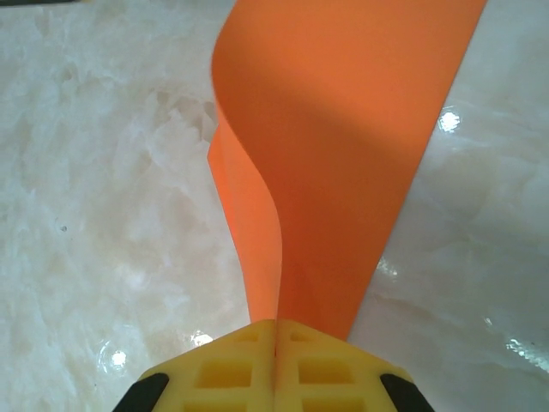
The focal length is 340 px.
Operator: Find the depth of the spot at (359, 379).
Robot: 2.4in
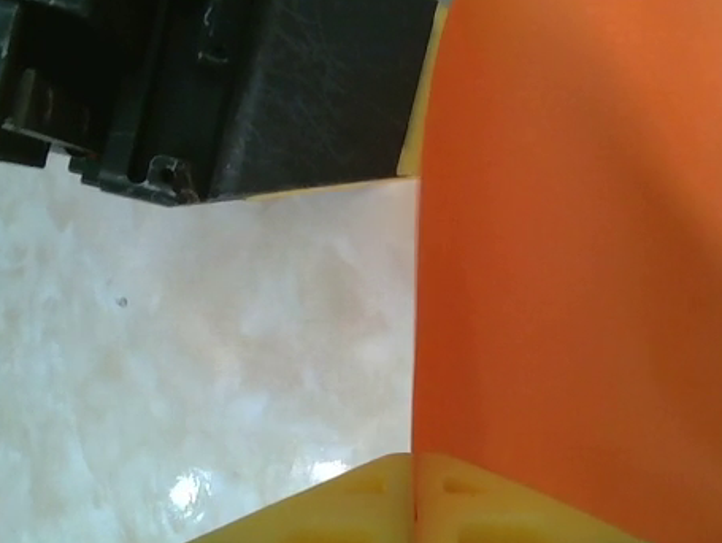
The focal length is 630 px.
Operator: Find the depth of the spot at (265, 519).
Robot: 2.9in
